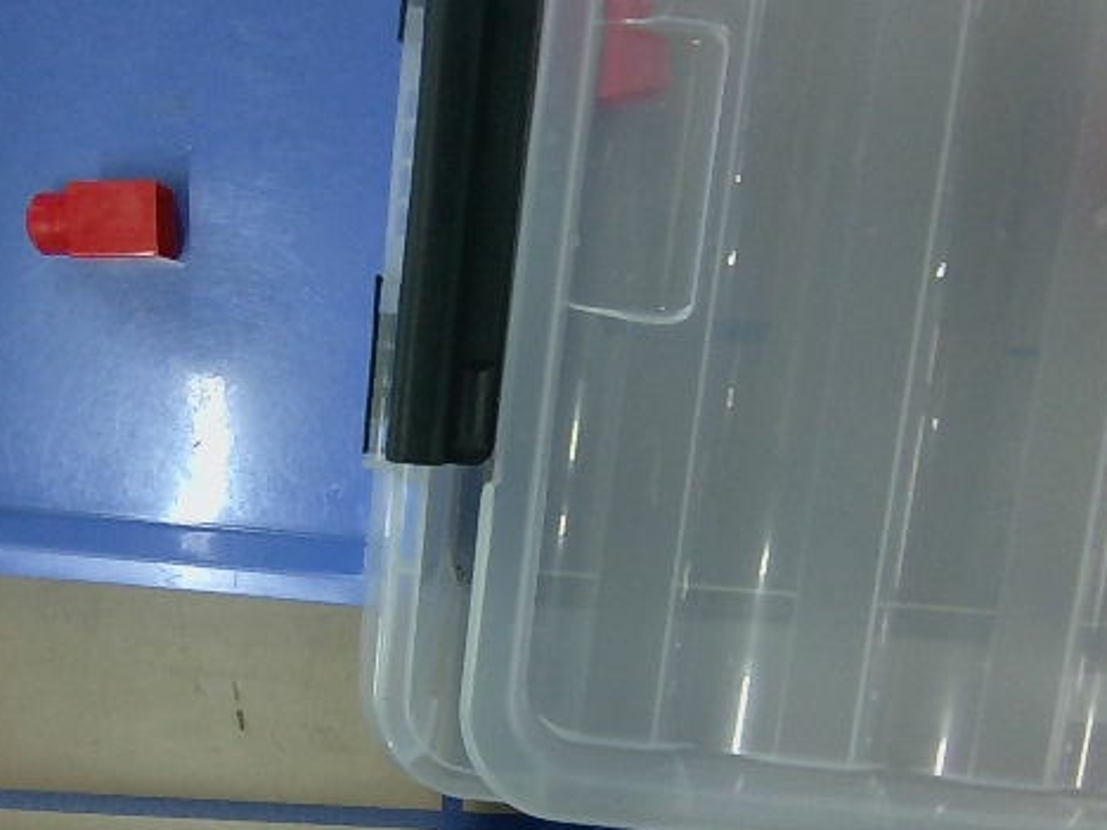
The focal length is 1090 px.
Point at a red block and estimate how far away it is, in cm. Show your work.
Position in the image: (93, 218)
Edge pixels: (27, 218), (180, 218)
Span in the image = 180 - 27 = 153 px
Real span: about 6.3 cm
Distance from the camera = focal length * real span / span in the image = 1090 * 6.3 / 153 = 44.9 cm
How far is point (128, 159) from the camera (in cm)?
47.7
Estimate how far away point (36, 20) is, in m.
0.47
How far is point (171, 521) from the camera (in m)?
0.50
